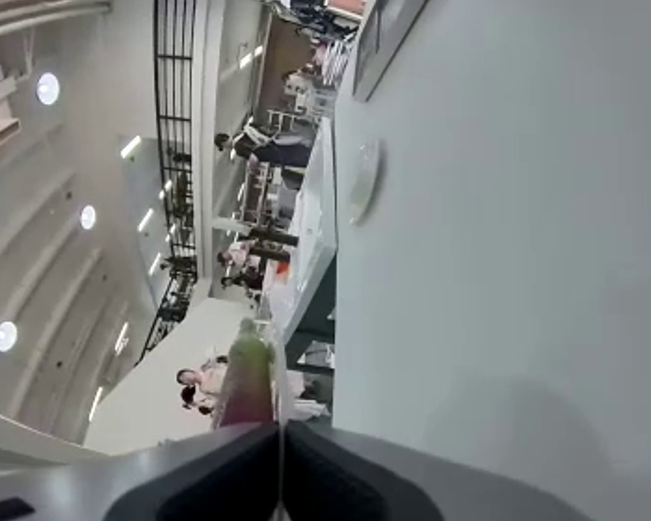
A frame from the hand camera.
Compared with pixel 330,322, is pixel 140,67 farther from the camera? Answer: yes
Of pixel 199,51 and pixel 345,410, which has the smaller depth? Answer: pixel 345,410
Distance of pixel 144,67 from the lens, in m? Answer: 3.67 meters
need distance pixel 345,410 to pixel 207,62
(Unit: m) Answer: 5.26 meters
